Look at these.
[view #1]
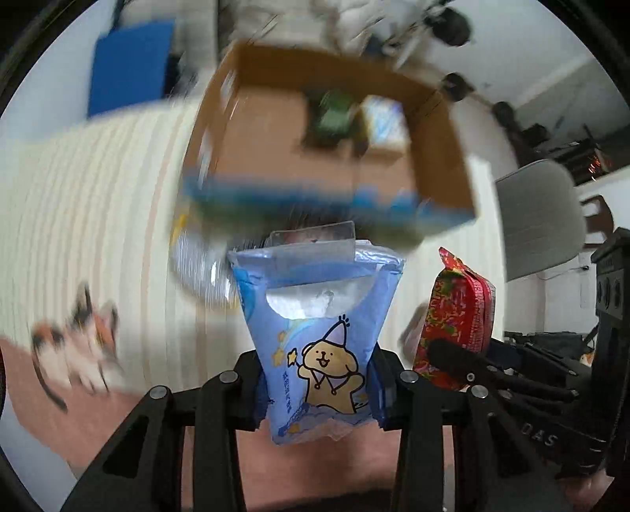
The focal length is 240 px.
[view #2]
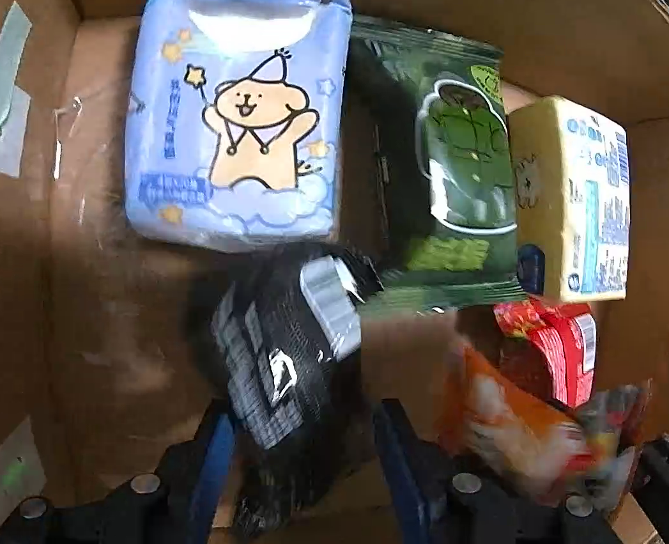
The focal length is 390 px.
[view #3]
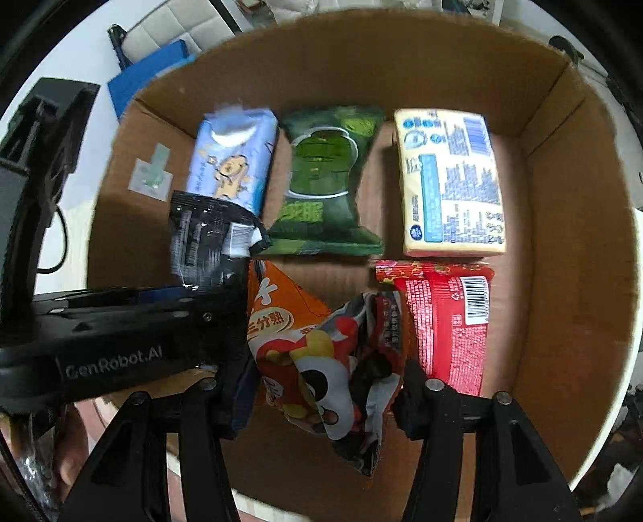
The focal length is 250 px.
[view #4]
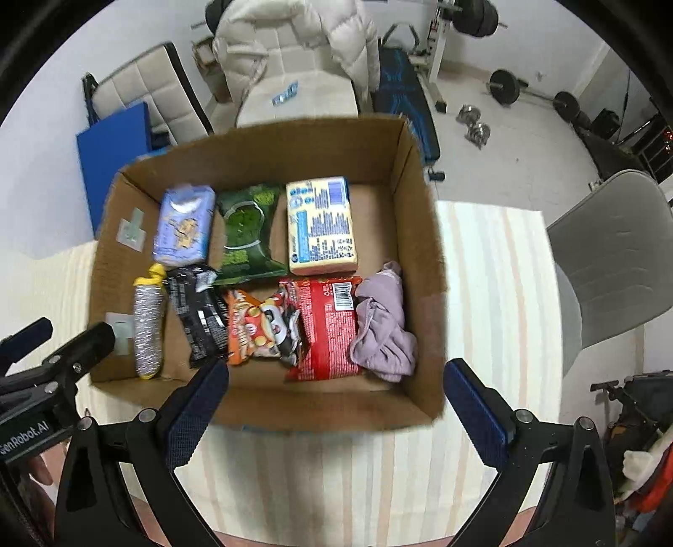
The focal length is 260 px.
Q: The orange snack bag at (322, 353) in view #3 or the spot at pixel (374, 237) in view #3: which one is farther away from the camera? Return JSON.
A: {"estimate": "spot at pixel (374, 237) in view #3"}
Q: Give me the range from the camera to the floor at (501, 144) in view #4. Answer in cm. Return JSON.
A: {"estimate_cm": 114.1}
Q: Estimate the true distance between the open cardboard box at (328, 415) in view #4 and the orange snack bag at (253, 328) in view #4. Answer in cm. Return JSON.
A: {"estimate_cm": 10.4}
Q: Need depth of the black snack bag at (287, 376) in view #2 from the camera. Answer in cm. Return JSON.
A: {"estimate_cm": 11.2}
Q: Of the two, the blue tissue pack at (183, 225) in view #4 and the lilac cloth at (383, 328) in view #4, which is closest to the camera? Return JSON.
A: {"estimate": "lilac cloth"}
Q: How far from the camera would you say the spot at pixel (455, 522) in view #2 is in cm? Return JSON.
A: {"estimate_cm": 6.7}
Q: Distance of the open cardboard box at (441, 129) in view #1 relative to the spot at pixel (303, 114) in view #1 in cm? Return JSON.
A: {"estimate_cm": 21.7}
